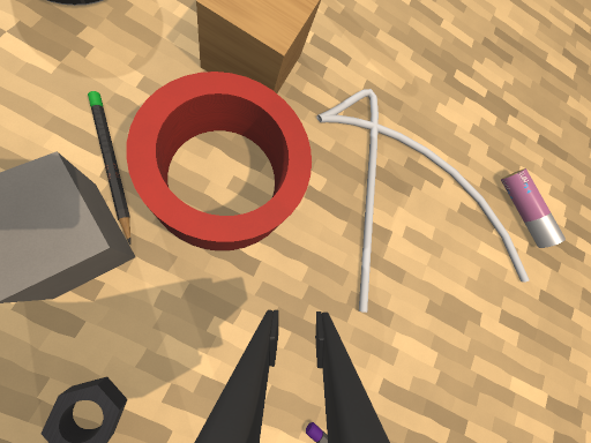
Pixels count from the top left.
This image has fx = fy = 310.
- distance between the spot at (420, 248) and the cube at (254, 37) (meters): 0.197
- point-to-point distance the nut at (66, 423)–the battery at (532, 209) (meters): 0.369
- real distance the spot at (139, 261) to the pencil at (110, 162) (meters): 0.068
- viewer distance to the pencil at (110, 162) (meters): 0.205
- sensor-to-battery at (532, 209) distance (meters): 0.274
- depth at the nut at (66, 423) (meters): 0.171
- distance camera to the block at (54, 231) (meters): 0.149
